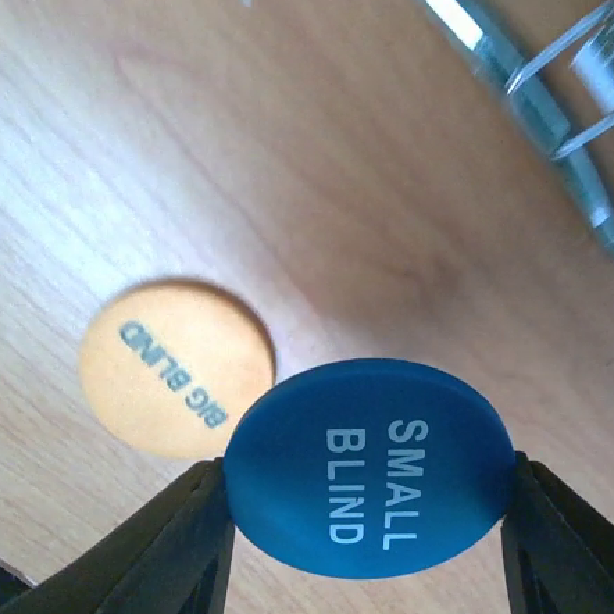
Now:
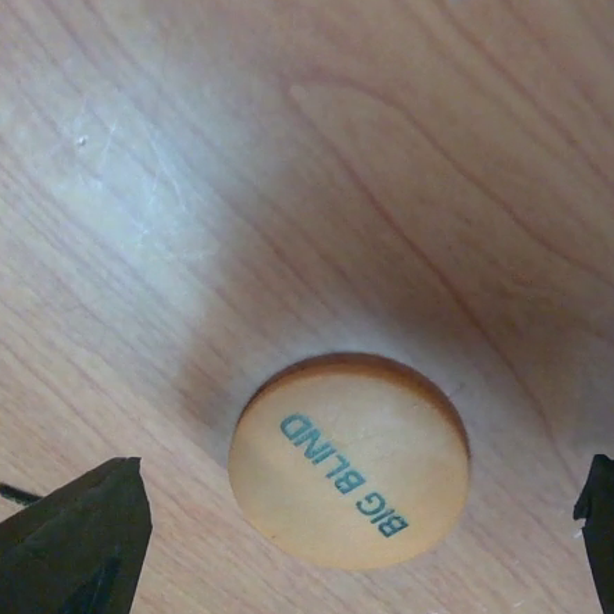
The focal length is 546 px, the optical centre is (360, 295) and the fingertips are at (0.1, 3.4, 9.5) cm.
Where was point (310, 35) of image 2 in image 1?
[132, 21]
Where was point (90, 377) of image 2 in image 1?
out of view
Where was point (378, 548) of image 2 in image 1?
[205, 438]
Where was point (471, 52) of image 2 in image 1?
[252, 43]
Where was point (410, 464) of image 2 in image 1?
[226, 363]
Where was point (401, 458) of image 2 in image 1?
[219, 358]
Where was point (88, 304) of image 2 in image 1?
out of view
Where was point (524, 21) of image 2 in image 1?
[289, 25]
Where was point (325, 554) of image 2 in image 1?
[163, 447]
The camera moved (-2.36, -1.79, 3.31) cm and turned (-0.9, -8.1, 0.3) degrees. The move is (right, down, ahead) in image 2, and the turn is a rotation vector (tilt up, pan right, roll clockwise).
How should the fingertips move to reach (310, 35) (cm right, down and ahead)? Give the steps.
Match in image 1: (132, 21)
Lens distortion: small
With the camera's turn undone = (132, 21) rotated by (0.9, 8.1, -0.3) degrees = (215, 24)
Shift in x = 215 - 310 = -95 px
Pixels from centre = 215 - 360 = -145 px
Depth = (focal length · move right - pixels from centre · move ahead) / shift = (546 · (-2.36) - (-145) · 3.31) / (-95) = (-1288.56 - (-479.95)) / (-95) = -808.61 / (-95) = 8.5 cm
Right of the camera = (x - centre x) · depth / focal length = (310 - 360) · 8.5 / 546 = -0.8 cm
Down from the camera = (y - centre y) · depth / focal length = (35 - 295) · 8.5 / 546 = -4.0 cm
Offset = (right, down, depth) - fingertips = (-0.8, -4.0, 8.5) - (0.1, 3.4, 9.5) = (-0.9, -7.4, -1.0) cm
Between the fingers? no
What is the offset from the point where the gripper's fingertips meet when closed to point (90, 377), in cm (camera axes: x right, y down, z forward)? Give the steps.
Match in image 1: out of view, so can't triangulate
Estimated depth ≈ 10.8 cm
Right of the camera = (x - centre x) · depth / focal length = (90 - 360) · 10.8 / 546 = -5.3 cm
Down from the camera = (y - centre y) · depth / focal length = (377 - 295) · 10.8 / 546 = 1.6 cm
Offset = (right, down, depth) - fingertips = (-5.3, 1.6, 10.8) - (0.1, 3.4, 9.5) = (-5.4, -1.8, 1.3) cm
Between the fingers? no
